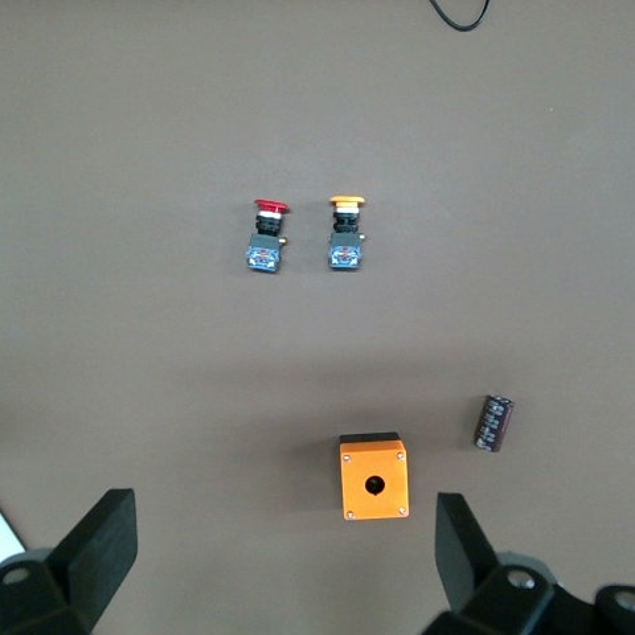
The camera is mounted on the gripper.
Jaw opening for the orange box? Reply in plain English. Something like 2.8 in.
Give the depth of the orange box relative to the camera. Reply in plain English. It's 22.2 in away.
